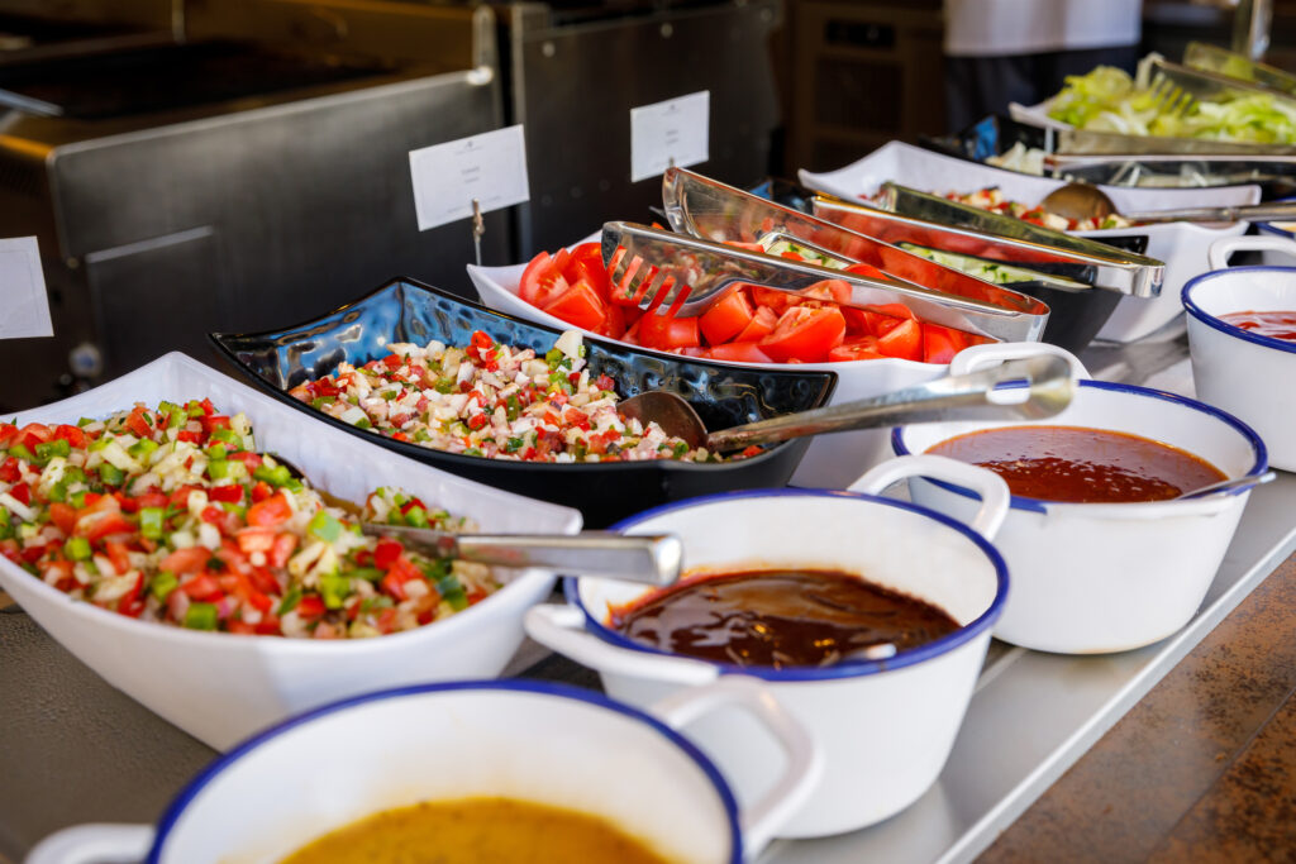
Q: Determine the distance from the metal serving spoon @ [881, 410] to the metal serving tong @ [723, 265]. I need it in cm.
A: Approximately 26.1 cm.
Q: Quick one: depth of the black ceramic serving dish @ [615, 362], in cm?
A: Approximately 110.9 cm.
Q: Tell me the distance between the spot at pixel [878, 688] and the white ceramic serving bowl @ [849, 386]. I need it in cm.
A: Approximately 33.1 cm.
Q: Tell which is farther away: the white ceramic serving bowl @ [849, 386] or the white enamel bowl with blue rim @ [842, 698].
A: The white ceramic serving bowl.
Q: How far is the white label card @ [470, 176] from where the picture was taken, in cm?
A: Approximately 130.9 cm.
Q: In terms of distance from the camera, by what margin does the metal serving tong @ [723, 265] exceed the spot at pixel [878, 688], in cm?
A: Approximately 37.1 cm.
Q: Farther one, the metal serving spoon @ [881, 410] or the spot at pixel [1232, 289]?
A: The spot at pixel [1232, 289].
